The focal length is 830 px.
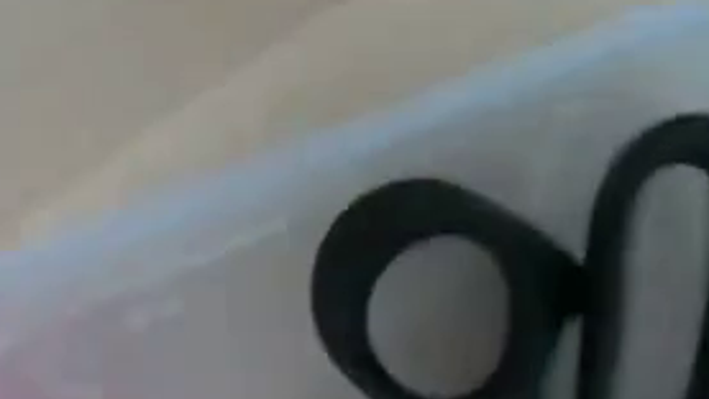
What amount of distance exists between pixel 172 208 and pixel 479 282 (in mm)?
48

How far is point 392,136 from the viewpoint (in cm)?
13.2

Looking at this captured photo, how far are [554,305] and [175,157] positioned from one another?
6.1 cm

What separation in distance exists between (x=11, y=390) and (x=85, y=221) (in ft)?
0.092

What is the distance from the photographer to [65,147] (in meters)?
0.132

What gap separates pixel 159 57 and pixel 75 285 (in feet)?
0.118

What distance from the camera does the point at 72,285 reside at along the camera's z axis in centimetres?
13.3

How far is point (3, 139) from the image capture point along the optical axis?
0.434 feet

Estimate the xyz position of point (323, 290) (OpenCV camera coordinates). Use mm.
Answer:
(-4, 14, 128)

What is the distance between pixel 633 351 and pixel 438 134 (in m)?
0.049

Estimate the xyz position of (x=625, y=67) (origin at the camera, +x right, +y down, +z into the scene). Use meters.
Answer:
(0.043, -0.021, 0.131)

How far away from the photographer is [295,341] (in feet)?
0.440

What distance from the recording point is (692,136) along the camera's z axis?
5.04 inches

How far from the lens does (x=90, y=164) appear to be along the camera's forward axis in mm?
132

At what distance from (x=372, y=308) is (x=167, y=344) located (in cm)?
3.2

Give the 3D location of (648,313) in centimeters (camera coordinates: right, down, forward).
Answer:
(4.9, 1.9, 13.3)

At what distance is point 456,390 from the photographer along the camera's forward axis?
13.4cm

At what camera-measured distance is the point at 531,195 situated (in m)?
0.133
